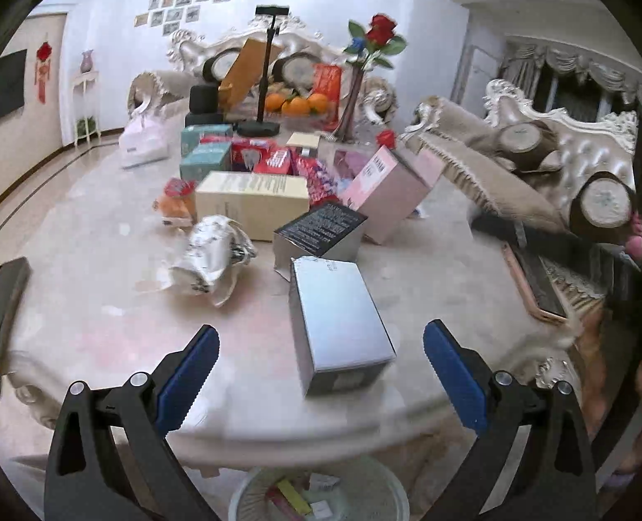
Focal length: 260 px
Which is nearest the camera out of the spot at column 289, row 368 and the spot at column 443, row 160?
(a) the spot at column 443, row 160
(b) the spot at column 289, row 368
Answer: b
Give the depth of the spot at column 339, row 62 relative to the camera.
(a) 234.0 cm
(b) 155.8 cm
Answer: b
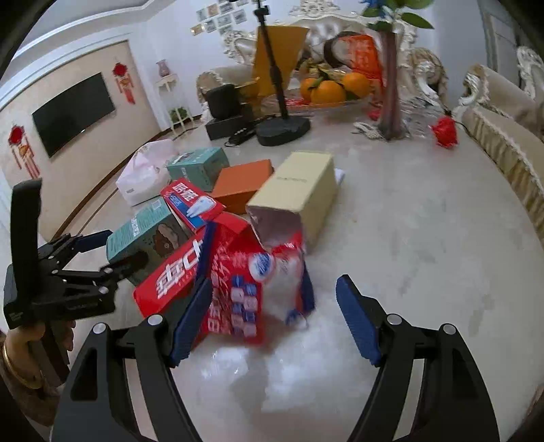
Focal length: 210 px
Which is nearest the camera out of the spot at column 288, row 269 and the spot at column 196, row 174?
(a) the spot at column 288, row 269
(b) the spot at column 196, row 174
Answer: a
Give the depth of the spot at column 173, row 331 relative to the camera.
(a) 6.7 cm
(b) 10.3 cm
(c) 15.7 cm
(d) 4.4 cm
Answer: a
